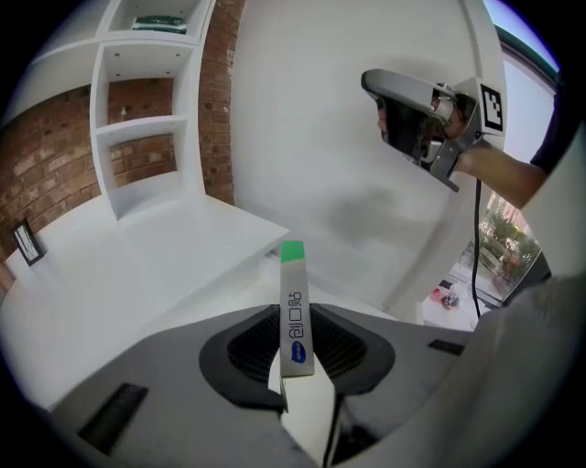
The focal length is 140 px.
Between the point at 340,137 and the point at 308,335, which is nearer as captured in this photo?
the point at 308,335

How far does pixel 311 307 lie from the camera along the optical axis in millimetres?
102

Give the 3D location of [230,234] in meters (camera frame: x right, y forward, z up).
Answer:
(-0.112, 0.229, -0.001)

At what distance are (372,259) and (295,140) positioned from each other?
1.985 feet

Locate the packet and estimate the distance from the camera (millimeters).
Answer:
(294,301), 105 millimeters

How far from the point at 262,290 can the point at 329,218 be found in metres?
0.43

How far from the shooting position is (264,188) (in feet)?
2.35

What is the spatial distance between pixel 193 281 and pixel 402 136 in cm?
33.9

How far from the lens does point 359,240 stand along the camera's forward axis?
0.56 meters

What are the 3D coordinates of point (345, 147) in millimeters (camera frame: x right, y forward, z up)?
(178, 420, 301)

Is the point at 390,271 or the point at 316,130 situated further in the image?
the point at 390,271

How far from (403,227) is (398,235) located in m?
0.04

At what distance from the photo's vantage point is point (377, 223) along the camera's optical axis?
483 millimetres

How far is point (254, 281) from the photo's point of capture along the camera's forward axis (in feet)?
0.95

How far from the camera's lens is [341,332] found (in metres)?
0.07

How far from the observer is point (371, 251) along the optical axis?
1.795 feet

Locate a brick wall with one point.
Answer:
[36,164]

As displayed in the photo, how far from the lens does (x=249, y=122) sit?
1.875ft

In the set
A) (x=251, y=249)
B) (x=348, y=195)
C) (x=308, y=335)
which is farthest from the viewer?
(x=348, y=195)
